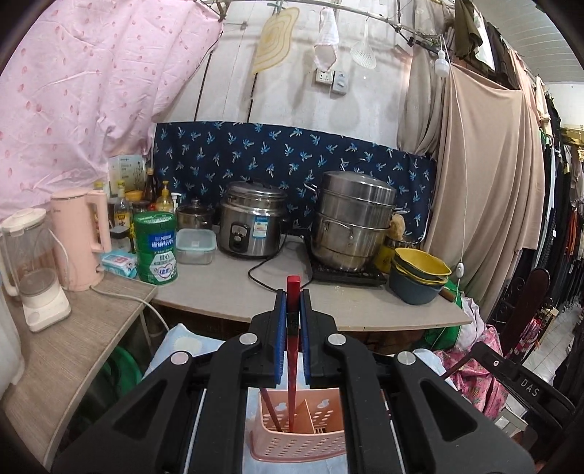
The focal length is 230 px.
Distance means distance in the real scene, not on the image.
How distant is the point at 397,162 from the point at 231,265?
35.14 inches

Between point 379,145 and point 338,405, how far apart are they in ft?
3.396

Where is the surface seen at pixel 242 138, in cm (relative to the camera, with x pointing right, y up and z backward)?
(-22.5, 43.9, -91.8)

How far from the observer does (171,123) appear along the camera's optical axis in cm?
87.2

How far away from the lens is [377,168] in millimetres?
991

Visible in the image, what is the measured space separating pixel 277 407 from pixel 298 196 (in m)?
0.901

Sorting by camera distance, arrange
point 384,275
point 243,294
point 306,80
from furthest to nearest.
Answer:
point 306,80, point 384,275, point 243,294

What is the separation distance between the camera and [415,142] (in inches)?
38.43

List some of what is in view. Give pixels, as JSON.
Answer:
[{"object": "red chopstick", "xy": [293, 292]}, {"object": "pink utensil holder", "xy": [298, 441]}]

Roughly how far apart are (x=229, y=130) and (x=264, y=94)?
275mm

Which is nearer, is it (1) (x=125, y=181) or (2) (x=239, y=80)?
(1) (x=125, y=181)

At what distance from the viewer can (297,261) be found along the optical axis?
2.845 feet

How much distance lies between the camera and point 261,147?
3.068ft

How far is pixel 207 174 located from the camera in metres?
0.985

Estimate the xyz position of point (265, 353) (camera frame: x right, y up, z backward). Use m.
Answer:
(-0.010, -0.042, -0.073)

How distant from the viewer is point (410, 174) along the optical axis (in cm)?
95.9

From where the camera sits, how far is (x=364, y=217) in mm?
680

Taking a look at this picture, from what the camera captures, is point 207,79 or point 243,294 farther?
point 207,79
